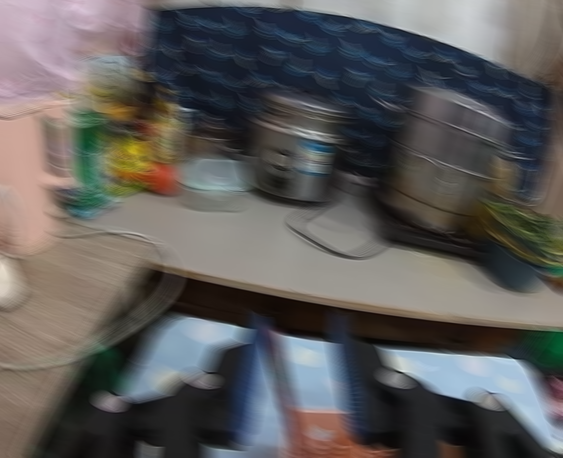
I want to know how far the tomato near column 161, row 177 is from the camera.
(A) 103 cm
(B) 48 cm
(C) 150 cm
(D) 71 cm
(D) 71 cm
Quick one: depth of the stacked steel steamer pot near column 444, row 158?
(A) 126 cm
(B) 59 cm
(B) 59 cm
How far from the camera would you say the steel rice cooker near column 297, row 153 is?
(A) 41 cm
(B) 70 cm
(B) 70 cm
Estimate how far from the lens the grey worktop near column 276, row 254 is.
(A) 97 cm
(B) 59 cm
(B) 59 cm
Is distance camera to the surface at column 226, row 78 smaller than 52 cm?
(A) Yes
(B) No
(B) No
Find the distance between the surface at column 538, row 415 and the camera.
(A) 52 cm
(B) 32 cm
(B) 32 cm
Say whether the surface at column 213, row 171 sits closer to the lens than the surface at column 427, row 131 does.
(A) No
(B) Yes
(A) No
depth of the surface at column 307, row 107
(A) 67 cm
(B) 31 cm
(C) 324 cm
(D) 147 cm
(A) 67 cm
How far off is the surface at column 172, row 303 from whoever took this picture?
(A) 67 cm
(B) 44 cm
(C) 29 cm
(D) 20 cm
(A) 67 cm
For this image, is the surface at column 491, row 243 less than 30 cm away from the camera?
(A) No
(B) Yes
(A) No
